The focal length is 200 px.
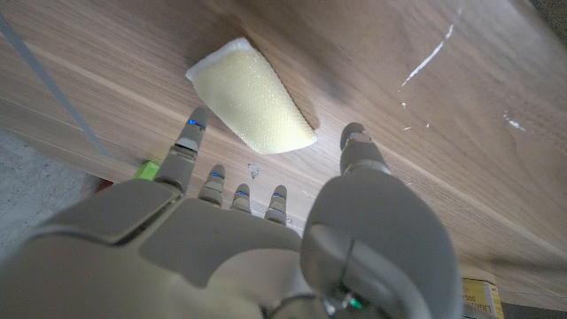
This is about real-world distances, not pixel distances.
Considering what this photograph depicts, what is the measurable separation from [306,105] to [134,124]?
24.6 centimetres

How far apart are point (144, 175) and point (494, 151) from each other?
470 mm

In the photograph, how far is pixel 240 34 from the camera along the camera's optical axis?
0.13m

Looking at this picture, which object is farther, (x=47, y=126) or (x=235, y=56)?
(x=47, y=126)

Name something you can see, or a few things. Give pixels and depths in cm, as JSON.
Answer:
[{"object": "sponge", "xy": [252, 97], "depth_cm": 15.3}, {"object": "green block", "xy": [147, 168], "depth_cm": 36.7}]

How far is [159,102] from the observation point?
0.22 meters

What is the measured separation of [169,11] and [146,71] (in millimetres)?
72

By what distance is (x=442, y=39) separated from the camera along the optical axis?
0.353 feet

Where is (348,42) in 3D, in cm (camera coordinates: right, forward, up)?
(4.2, 12.0, 6.9)

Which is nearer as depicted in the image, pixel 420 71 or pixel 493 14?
pixel 493 14

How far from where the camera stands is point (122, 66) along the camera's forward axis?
18.5 centimetres

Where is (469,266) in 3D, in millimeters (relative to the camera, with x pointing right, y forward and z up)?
(413, 428, -205)

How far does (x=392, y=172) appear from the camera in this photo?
0.22m

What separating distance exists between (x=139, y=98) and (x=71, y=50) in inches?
2.38

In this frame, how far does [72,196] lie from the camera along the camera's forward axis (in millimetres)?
733

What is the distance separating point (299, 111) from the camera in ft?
0.58

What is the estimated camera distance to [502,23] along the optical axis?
9.7 cm

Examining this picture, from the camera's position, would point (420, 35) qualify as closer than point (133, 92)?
Yes
